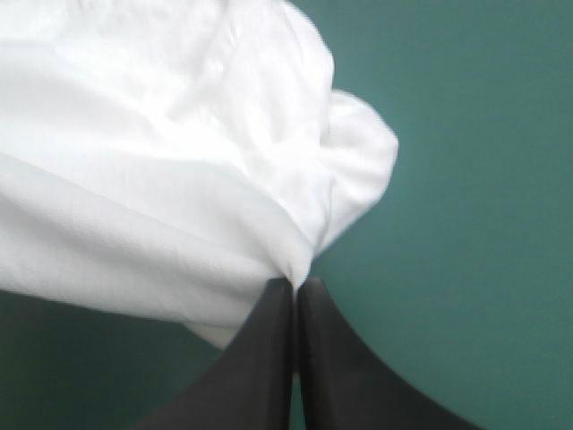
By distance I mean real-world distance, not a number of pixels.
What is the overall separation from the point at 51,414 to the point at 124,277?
0.122m

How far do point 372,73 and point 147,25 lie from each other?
0.127 m

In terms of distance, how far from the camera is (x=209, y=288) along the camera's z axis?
143mm

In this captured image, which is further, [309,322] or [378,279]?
[378,279]

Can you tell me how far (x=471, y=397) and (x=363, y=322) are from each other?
0.066m

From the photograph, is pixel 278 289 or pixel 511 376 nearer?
pixel 278 289

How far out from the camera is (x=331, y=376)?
0.073m

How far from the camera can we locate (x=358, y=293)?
0.237 metres

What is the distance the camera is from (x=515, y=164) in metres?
0.254

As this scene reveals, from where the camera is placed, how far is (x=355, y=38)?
0.264 metres

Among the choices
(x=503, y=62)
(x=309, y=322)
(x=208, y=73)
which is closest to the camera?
(x=309, y=322)

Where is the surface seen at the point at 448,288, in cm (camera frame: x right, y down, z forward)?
(8.8, 5.1, 24.0)

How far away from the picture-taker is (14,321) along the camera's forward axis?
22.5 cm

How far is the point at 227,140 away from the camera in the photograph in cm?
20.3

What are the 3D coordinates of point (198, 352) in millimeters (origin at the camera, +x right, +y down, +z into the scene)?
(-45, 81, 227)

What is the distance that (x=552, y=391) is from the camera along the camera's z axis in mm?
232

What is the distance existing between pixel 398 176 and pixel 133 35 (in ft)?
0.523
